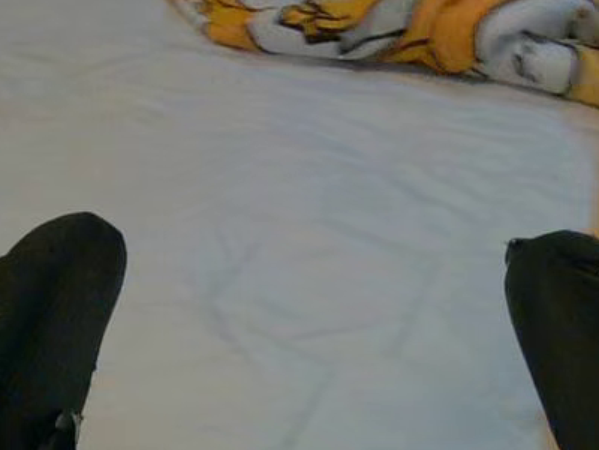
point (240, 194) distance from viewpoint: 504 mm
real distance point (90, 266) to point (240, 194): 420 mm
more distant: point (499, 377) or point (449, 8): Point (449, 8)
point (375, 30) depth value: 641 mm
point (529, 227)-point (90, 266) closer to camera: Point (90, 266)
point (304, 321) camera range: 394 mm
